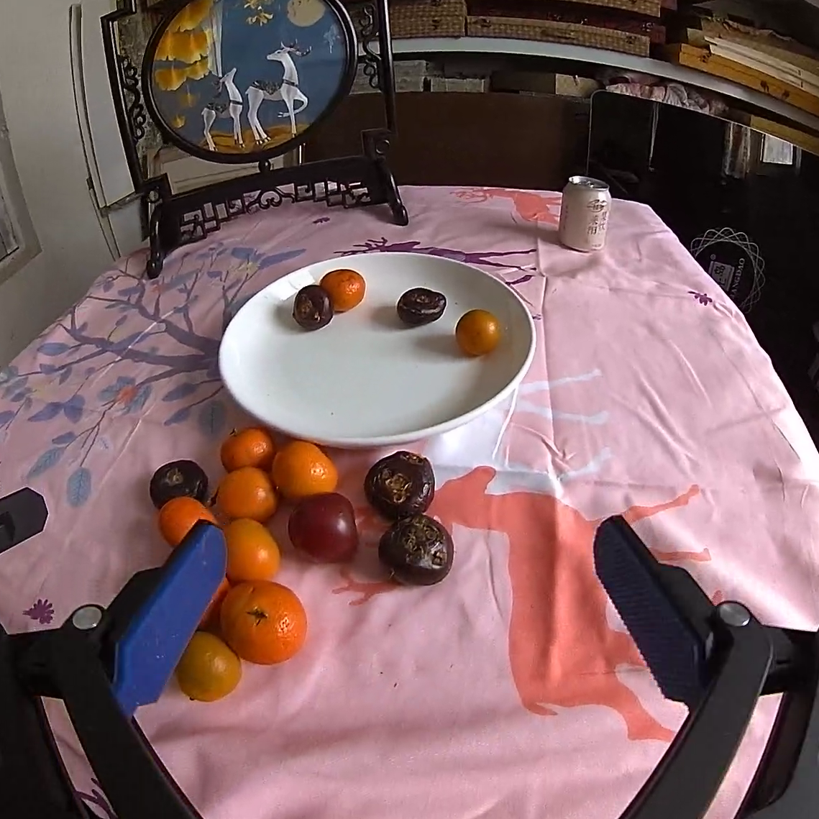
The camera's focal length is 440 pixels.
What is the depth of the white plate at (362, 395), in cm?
33.5
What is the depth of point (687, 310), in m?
0.40
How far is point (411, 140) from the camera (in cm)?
111.3
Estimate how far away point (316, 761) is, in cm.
14.7
